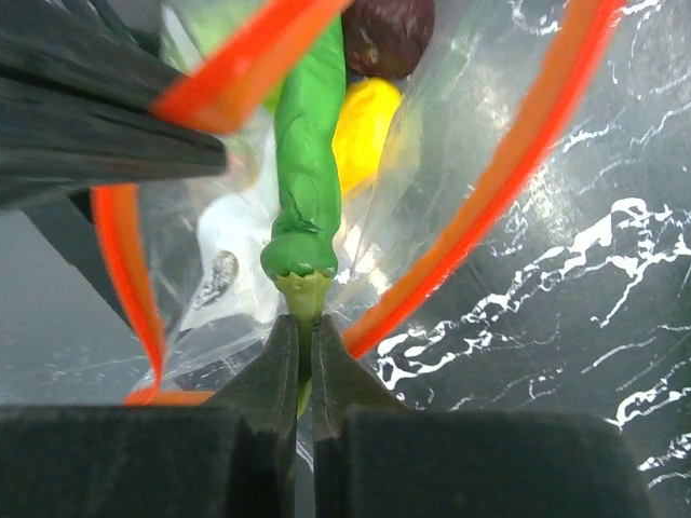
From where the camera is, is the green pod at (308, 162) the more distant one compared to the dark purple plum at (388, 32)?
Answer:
No.
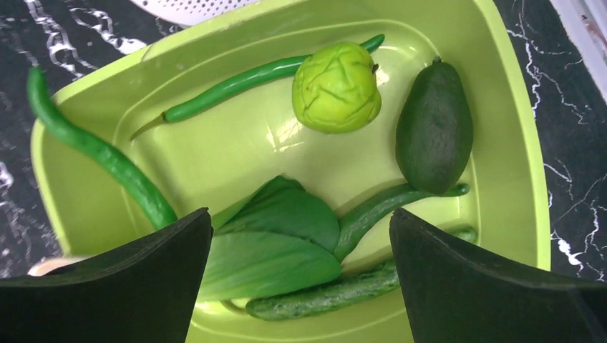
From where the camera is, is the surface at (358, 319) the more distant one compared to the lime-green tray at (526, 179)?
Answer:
Yes.
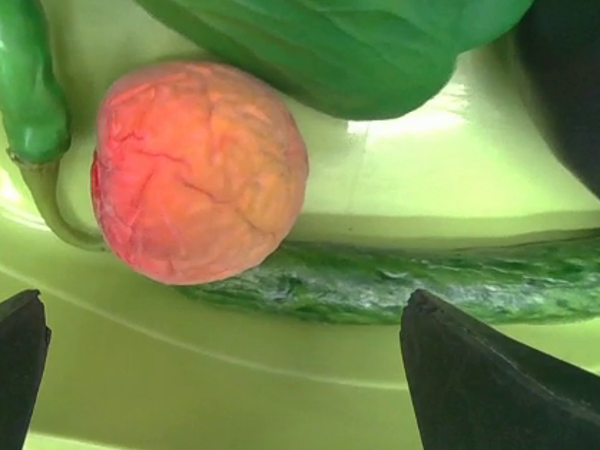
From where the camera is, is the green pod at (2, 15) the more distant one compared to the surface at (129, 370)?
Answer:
No.
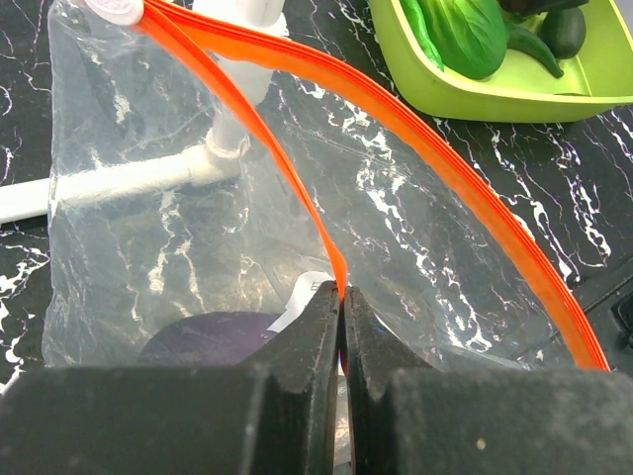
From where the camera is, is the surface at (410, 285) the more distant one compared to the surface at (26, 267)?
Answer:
Yes.
